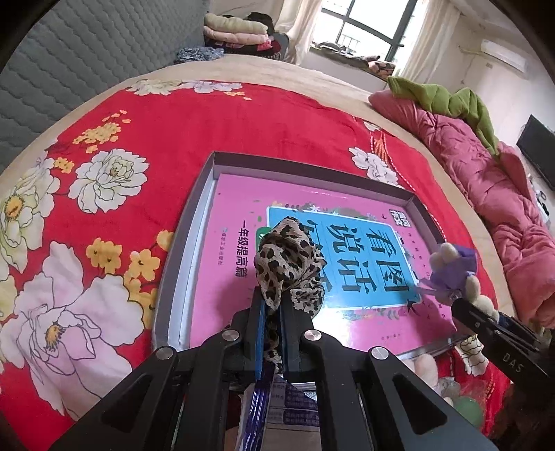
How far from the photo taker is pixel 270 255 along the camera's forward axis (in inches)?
4.36

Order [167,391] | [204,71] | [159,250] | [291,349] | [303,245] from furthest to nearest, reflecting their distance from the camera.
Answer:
[204,71], [159,250], [303,245], [291,349], [167,391]

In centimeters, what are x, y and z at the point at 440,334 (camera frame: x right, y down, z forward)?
(17.8, 10.4, 16.0)

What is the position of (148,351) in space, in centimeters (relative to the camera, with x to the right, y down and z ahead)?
(-8.4, 7.6, 11.0)

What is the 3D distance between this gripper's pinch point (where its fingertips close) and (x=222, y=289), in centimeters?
4.5

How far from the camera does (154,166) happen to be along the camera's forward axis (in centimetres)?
21.2

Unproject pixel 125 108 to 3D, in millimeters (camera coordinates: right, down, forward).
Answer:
(-276, -241, 274)

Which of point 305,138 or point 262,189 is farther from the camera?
point 305,138

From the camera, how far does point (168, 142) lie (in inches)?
9.57

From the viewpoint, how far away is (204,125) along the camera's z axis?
0.947ft

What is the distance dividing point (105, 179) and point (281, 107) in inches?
14.13

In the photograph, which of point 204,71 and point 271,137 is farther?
point 204,71

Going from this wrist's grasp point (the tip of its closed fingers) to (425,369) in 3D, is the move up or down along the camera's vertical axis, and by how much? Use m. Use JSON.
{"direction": "down", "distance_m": 0.051}

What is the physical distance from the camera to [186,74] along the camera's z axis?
1.672 feet

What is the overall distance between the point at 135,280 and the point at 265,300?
0.344ft

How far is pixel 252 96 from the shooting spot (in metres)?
0.40

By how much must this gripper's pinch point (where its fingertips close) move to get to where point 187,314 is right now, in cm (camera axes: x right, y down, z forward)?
(-5.9, 1.8, 0.2)

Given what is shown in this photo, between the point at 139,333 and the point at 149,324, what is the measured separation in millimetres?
10

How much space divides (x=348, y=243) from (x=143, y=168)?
243 millimetres

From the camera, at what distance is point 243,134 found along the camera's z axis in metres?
0.30

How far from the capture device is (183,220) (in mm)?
154

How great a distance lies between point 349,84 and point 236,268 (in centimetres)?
157.2

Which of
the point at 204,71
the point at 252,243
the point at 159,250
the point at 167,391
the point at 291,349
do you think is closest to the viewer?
the point at 167,391

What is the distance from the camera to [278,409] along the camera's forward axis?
0.07 meters

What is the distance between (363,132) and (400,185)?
17.4 centimetres

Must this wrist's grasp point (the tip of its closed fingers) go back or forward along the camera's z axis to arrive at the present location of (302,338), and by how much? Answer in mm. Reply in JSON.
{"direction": "back", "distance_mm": 57}

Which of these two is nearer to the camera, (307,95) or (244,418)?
(244,418)
